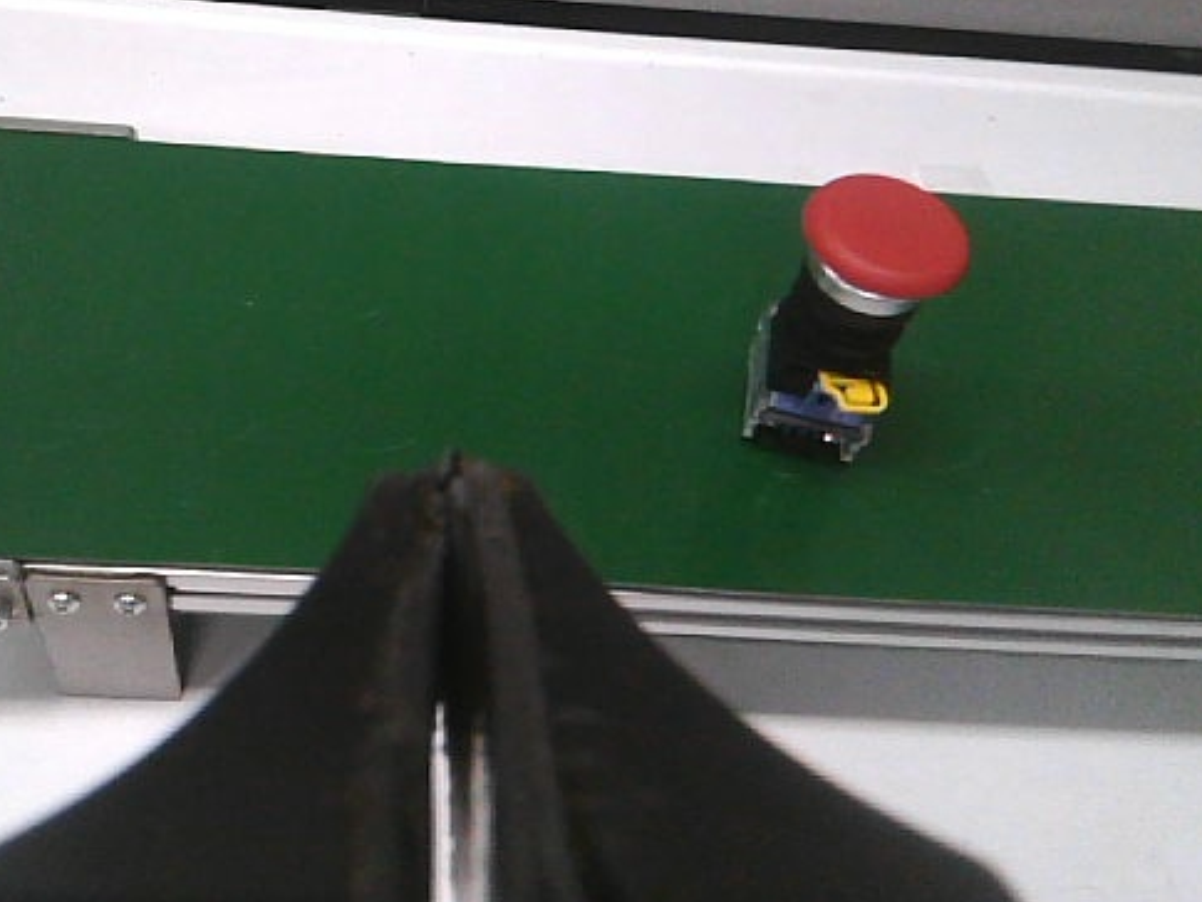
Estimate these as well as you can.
Operator: Straight-line distance, the red button at pixel column 886, row 236 to the green conveyor belt at pixel column 83, row 348?
A: 31.2cm
B: 21.1cm
C: 46.3cm
Robot: B: 21.1cm
Operator: depth from camera for the red button at pixel column 886, row 236
A: 43.8cm
B: 29.3cm
C: 65.3cm
D: 97.4cm
Robot: B: 29.3cm
Operator: Estimate the red button at pixel column 886, row 236's real width, not how big it looks in the image.
A: 2.0cm
B: 7.7cm
C: 1.0cm
D: 3.9cm
Robot: D: 3.9cm
Operator: What is the distance between the camera and the green conveyor belt at pixel column 83, row 348?
A: 55.9cm
B: 33.3cm
Robot: B: 33.3cm
